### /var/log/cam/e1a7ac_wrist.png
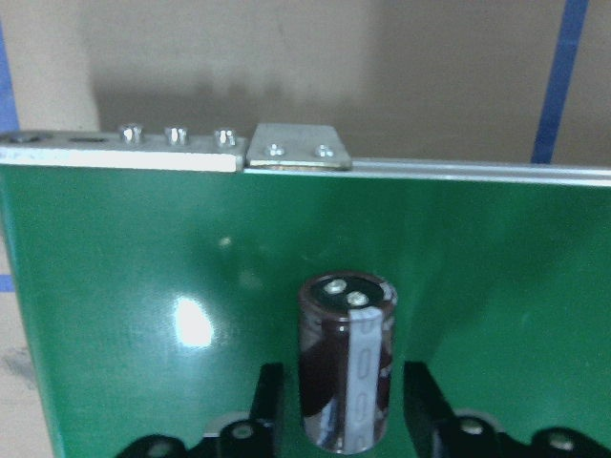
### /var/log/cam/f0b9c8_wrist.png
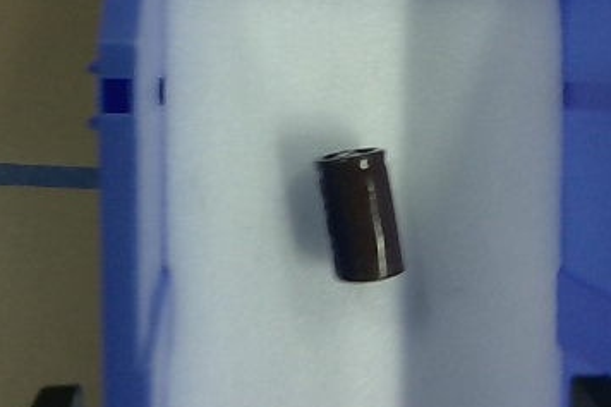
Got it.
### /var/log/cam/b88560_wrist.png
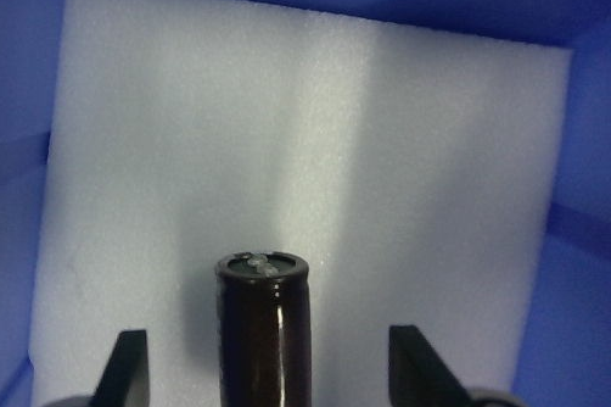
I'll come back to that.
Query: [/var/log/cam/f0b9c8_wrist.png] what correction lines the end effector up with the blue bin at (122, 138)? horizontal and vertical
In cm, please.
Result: Left by 5.5 cm, up by 4.0 cm
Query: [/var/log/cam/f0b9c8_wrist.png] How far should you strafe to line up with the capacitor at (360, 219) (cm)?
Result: Right by 2.9 cm
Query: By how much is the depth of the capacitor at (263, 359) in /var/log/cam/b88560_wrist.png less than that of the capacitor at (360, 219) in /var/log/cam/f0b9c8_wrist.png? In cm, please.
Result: 15.3 cm
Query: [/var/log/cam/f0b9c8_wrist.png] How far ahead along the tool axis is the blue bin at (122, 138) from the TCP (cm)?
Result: About 9.0 cm
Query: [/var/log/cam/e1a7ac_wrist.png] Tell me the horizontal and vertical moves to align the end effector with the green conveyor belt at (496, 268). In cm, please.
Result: Right by 5.3 cm, up by 4.5 cm
